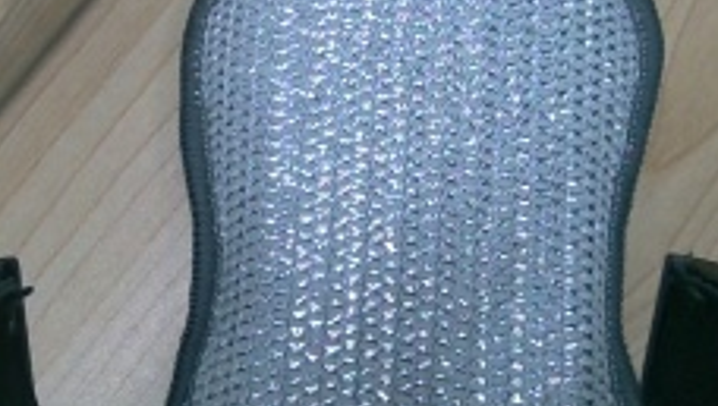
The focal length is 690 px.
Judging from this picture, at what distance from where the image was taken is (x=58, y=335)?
145mm

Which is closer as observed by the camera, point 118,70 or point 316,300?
point 316,300

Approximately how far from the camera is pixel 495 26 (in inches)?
5.67

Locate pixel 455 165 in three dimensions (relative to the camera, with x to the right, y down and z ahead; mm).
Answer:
(18, -7, 139)

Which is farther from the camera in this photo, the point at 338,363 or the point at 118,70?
the point at 118,70

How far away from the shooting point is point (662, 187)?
15.5 centimetres

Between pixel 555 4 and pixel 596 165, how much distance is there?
0.03 m

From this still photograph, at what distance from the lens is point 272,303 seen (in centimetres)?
13.4

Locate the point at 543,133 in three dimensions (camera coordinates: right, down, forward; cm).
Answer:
(3.5, -1.3, 14.2)

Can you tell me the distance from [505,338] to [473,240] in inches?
0.77

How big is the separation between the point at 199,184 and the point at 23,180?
0.05 meters

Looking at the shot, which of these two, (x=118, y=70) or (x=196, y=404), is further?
(x=118, y=70)

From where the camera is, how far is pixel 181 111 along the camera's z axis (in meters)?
0.14

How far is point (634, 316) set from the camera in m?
0.15

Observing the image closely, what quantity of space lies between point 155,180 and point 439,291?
67 millimetres

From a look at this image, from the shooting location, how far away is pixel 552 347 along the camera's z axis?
0.13 metres

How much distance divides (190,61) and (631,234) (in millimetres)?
100

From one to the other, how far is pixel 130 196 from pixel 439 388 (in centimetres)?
7.9

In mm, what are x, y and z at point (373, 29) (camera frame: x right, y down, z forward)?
(2, -35, 142)

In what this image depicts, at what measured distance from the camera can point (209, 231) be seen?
0.14 m

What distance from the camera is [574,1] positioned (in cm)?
14.6
